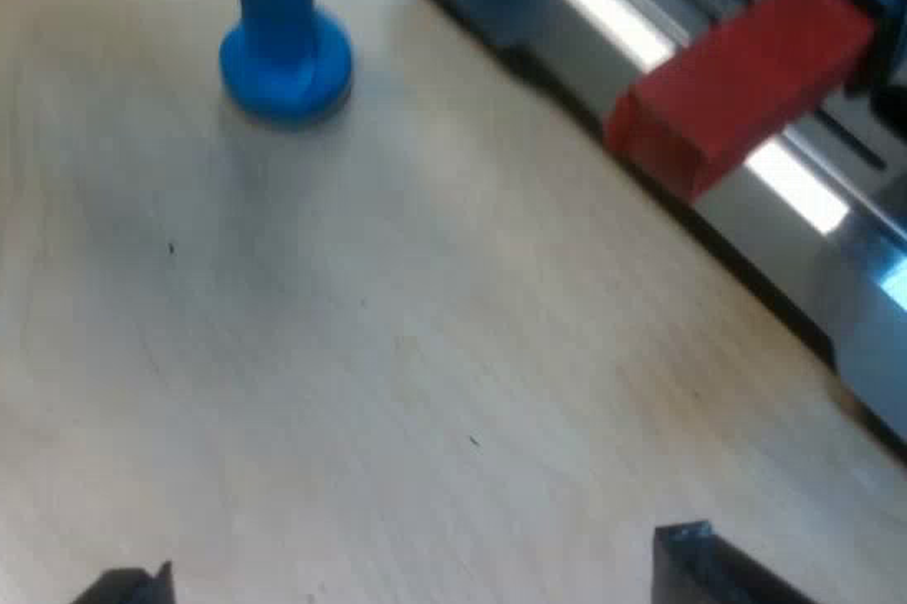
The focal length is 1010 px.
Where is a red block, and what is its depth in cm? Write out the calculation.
Pixel: (687, 123)
Endpoints: (704, 36), (776, 131)
Size in the image = √((776 - 704)² + (131 - 36)²) = 119 px
Real size ≈ 2.3 cm
Depth = focal length · real size / size in the image = 1010 · 2.3 / 119 = 19.5 cm
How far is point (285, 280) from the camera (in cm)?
36.0
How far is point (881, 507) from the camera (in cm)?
31.9
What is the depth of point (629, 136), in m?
0.194
